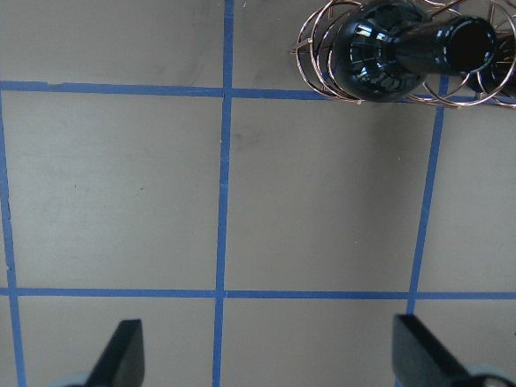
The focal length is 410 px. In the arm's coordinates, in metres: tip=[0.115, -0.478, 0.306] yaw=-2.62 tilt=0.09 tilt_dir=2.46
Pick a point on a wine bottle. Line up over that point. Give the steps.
Wine bottle: pixel (388, 45)
Where the gripper would land: (237, 179)
Error right in the image: about 0.090 m
Error up in the image: about 0.119 m
Image right, in the arm's axes = (cos(yaw), sin(yaw)) = (cos(-2.62), sin(-2.62)) = (-0.867, -0.498)
Image up, in the arm's axes = (-sin(yaw), cos(yaw)) = (0.498, -0.867)
Move = error right * image right + error up * image up = 0.090 * (-0.867, -0.498) + 0.119 * (0.498, -0.867) = (-0.019, -0.148) m
Target = tip + move = (0.115, -0.478) + (-0.019, -0.148) = (0.096, -0.626) m
Distance to move = sqrt((-0.019)^2 + (-0.148)^2) = 0.149 m
Lined up before moving (within 0.02 m)? 0.149 >= 0.02, so no
